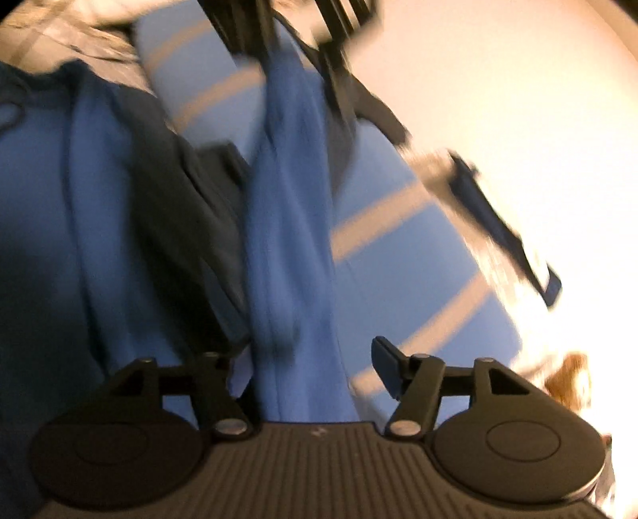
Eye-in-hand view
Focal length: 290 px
[request] Measure point <459, 213> to point <190, 480>, straight line. I need it in mm. Digits only.
[reply] 673
[request] From where this photo was taken, how far away is point <348, 348>, in mm? Digits only.
[reply] 475
[request] From this vantage point, how far off is point <459, 213>, in mm? Digits only.
[reply] 597
[request] If I'm looking through this camera, how far away is point <491, 325>, in mm? Digits only.
[reply] 482
[request] What's the camera's distance to point <190, 480>, in mm? Digits only.
[reply] 38
